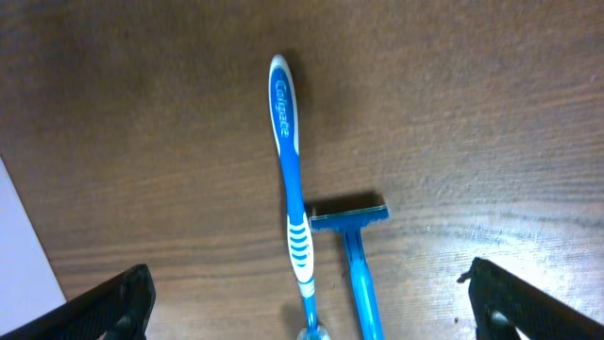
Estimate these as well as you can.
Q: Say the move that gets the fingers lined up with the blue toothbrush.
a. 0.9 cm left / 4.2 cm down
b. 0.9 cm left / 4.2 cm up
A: b
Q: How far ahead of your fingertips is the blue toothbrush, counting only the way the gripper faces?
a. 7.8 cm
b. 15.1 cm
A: a
